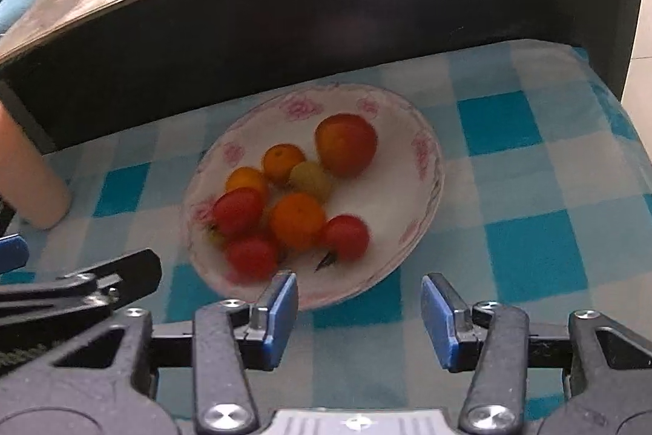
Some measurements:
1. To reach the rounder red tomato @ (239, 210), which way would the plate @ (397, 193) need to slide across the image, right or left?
left
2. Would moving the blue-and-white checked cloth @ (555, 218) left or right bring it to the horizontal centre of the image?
left
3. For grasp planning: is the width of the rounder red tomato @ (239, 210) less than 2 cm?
nope
